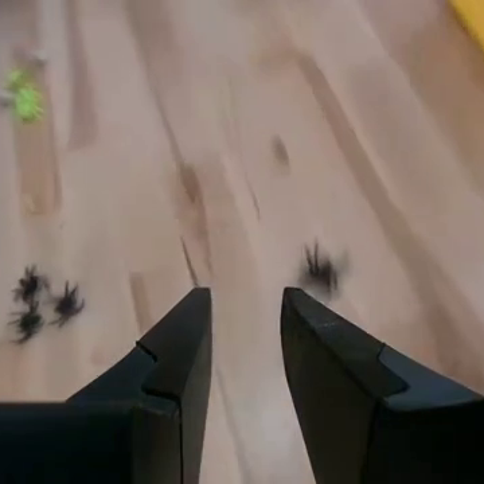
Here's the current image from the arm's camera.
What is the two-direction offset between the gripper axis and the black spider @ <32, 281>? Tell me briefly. You'd move 14.7 cm to the left and 9.0 cm down.
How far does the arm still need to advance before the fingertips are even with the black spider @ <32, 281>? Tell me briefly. 20.1 cm ahead.
